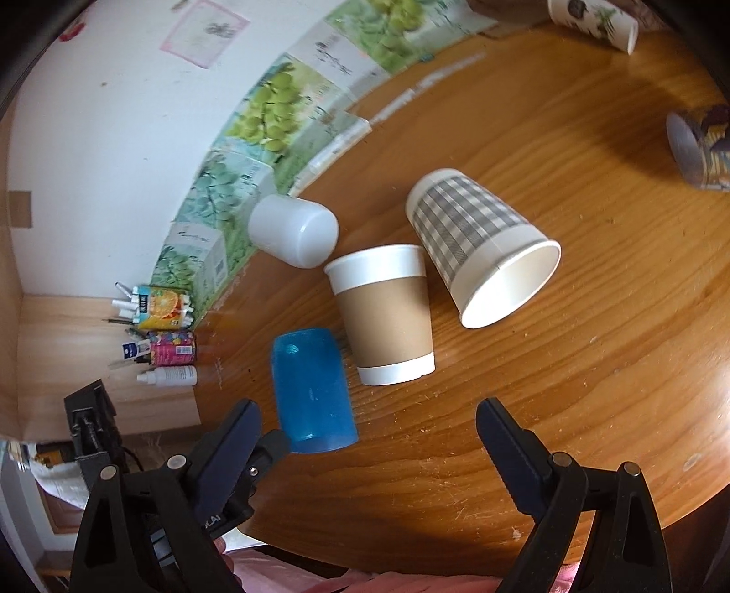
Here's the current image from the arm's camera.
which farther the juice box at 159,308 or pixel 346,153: The juice box at 159,308.
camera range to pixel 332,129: 11.0in.
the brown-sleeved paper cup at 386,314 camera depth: 6.5in.
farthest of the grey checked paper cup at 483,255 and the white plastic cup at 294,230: The white plastic cup.
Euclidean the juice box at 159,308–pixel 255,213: 13.4in.
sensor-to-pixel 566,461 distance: 2.5in.
